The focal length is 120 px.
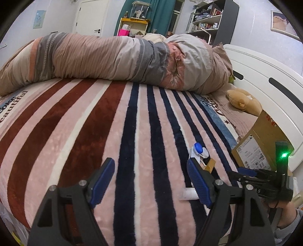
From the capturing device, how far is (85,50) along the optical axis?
36.0cm

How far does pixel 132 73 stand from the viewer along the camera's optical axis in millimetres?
501

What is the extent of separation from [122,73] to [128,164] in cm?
43.3

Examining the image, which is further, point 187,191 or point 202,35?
point 202,35

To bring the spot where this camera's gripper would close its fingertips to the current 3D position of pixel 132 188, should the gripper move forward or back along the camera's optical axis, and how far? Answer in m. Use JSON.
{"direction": "forward", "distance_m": 0.050}

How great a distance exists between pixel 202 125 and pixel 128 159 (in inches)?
12.38

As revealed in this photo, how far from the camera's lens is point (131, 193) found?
172 mm

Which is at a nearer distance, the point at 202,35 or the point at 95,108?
the point at 95,108

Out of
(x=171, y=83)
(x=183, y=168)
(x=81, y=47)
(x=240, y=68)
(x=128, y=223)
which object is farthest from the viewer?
(x=240, y=68)

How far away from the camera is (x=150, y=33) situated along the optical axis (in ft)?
5.25

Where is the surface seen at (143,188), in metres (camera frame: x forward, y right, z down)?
(0.187, -0.013, 0.107)

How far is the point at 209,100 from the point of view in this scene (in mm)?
666

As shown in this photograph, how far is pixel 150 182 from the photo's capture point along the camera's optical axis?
199 millimetres

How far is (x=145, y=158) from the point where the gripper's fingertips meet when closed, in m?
0.11

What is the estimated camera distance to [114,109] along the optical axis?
13.56 inches

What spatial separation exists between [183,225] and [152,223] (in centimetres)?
5.5

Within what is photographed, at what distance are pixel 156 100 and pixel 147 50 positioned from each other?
0.25 m

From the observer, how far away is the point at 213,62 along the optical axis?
496 millimetres

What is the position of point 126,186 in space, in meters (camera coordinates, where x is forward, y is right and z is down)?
(0.180, -0.043, 0.102)

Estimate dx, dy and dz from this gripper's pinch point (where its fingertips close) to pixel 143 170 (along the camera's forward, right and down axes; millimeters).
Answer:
(84, -15, 48)

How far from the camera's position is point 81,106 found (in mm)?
315

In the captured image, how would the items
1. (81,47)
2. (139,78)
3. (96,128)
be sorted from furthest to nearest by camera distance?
(139,78)
(81,47)
(96,128)

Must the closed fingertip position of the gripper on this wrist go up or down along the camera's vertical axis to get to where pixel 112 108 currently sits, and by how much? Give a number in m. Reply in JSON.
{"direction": "up", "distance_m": 0.094}

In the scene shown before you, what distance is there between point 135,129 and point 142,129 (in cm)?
1.9

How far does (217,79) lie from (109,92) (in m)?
0.59

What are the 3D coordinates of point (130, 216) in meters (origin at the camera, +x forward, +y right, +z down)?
(0.141, -0.032, 0.139)

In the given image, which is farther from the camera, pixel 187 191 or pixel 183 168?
pixel 183 168
